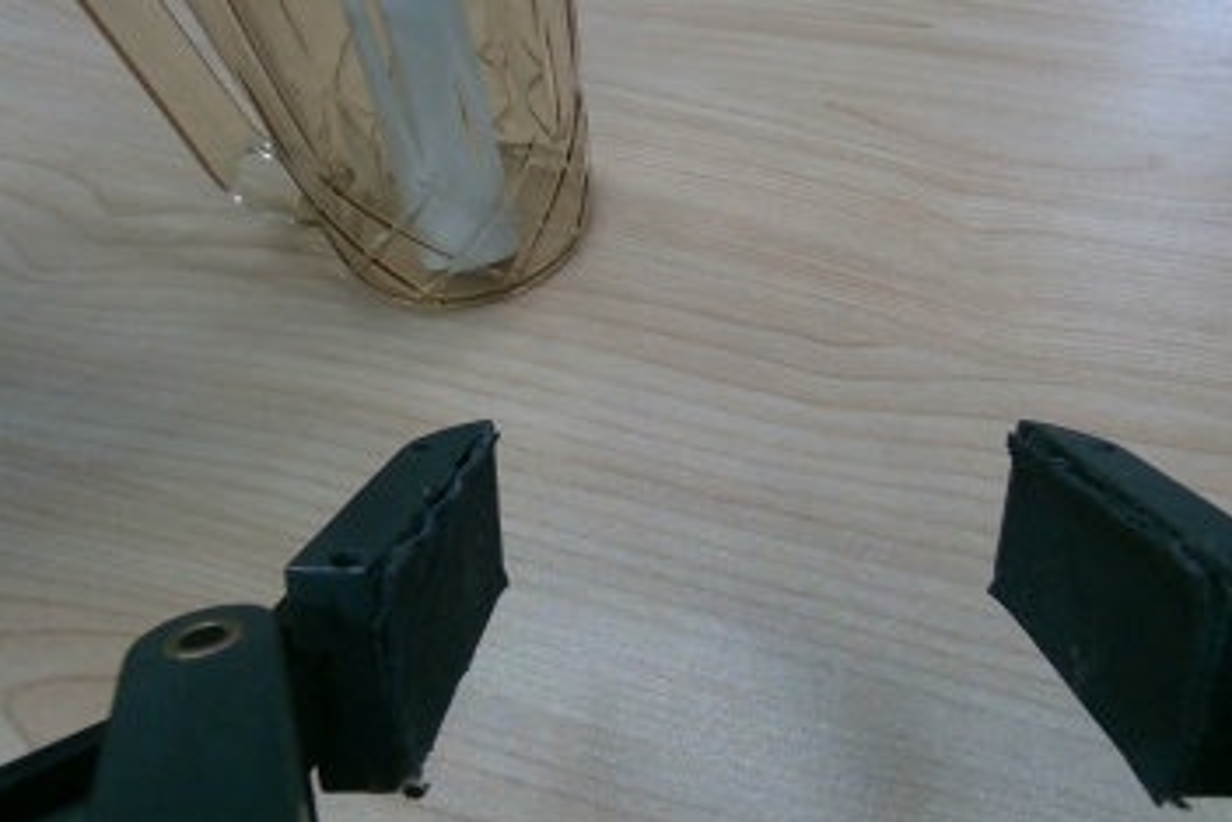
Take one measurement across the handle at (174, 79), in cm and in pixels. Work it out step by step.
True span: about 1.4 cm
Endpoints: (153, 96), (201, 60)
Span in pixels = sqrt((201 - 153)^2 + (96 - 60)^2) = 60 px
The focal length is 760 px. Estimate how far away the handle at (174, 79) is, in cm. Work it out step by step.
Depth = focal length * true span / span in pixels = 760 * 1.4 / 60 = 17.7 cm
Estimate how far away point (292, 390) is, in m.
0.18
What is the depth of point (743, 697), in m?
0.14
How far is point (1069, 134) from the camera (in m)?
0.23
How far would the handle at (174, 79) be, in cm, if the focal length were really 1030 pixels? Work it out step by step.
Depth = focal length * true span / span in pixels = 1030 * 1.4 / 60 = 24.0 cm
